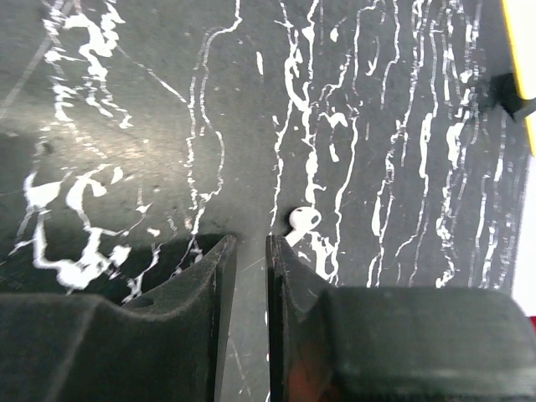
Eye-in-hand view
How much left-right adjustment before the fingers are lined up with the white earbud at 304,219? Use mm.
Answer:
Right by 27 mm.
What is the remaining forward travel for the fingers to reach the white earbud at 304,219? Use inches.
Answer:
~0.9 in.
